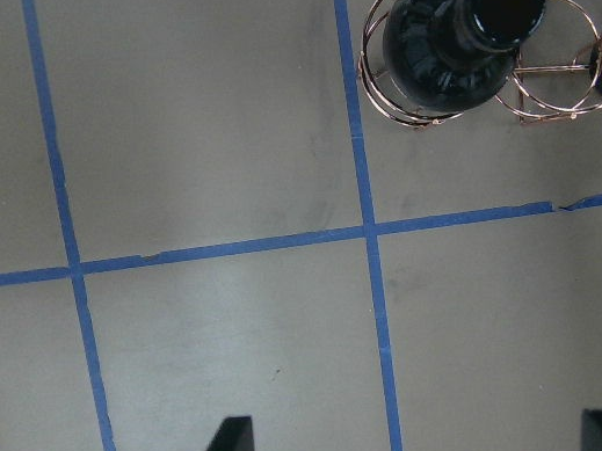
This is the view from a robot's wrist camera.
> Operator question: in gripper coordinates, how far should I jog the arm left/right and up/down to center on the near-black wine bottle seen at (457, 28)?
20 millimetres to the right, 131 millimetres up.
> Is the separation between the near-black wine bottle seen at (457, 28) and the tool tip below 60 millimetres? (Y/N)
N.
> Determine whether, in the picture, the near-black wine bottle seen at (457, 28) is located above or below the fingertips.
Above.
